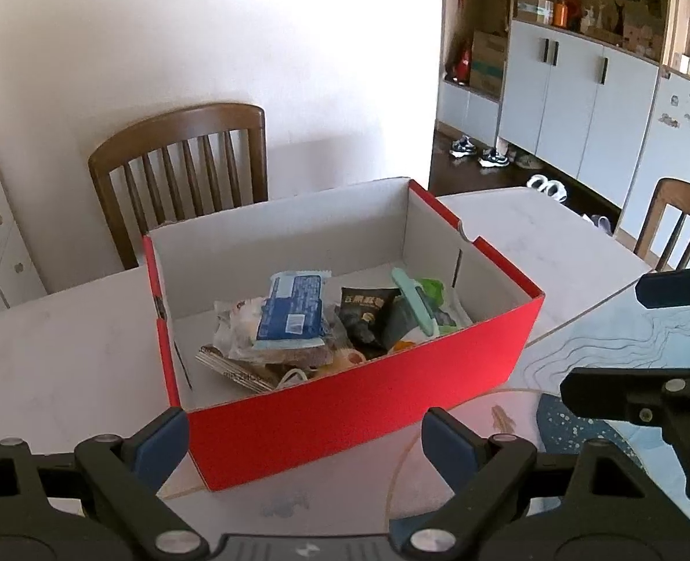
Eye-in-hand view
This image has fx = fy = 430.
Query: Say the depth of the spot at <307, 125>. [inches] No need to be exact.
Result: 47 inches.
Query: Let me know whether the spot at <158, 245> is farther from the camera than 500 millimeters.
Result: Nope.
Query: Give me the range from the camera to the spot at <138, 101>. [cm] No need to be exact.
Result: 92 centimeters.
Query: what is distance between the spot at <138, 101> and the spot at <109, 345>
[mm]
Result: 771 millimeters.
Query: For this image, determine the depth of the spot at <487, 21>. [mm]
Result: 2517 millimeters.
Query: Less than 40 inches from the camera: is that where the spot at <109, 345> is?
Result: Yep.
